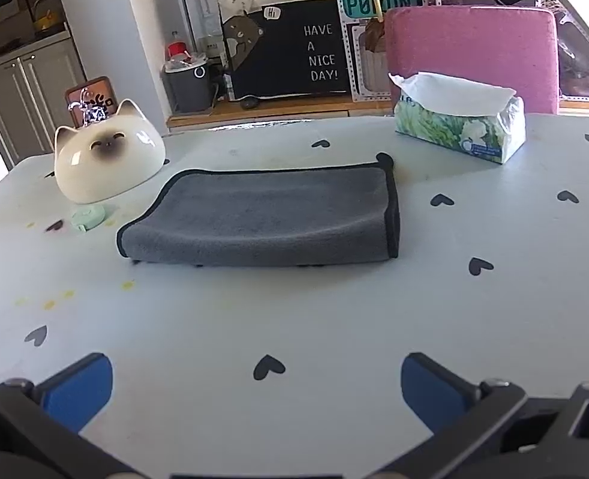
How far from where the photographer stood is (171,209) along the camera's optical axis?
0.522m

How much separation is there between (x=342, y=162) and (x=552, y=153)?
29.3cm

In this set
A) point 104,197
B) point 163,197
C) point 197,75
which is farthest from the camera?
point 197,75

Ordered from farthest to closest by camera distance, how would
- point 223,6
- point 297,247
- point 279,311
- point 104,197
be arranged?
1. point 223,6
2. point 104,197
3. point 297,247
4. point 279,311

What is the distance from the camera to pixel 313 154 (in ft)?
2.005

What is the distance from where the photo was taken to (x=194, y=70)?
2.169 m

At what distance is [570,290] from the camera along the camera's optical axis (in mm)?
341

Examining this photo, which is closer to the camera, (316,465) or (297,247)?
(316,465)

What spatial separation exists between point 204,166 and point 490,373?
488mm

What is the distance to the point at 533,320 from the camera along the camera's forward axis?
326 mm

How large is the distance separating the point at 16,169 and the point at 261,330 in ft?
2.474

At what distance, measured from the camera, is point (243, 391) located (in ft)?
1.051

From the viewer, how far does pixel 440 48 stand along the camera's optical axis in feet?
5.239

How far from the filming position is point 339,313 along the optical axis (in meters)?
0.372

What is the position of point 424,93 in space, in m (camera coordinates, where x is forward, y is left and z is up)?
(0.546, -0.173, 0.190)

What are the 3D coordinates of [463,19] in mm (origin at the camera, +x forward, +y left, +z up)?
(1526, -682, 866)

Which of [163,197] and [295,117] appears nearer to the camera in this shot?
[163,197]

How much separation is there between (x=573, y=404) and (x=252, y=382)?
0.922 feet

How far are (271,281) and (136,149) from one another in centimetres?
32.7

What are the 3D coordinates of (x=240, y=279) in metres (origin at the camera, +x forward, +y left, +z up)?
(0.426, 0.051, -0.038)

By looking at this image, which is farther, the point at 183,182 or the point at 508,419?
the point at 183,182

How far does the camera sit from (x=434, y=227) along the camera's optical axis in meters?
0.444

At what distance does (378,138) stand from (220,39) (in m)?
1.967
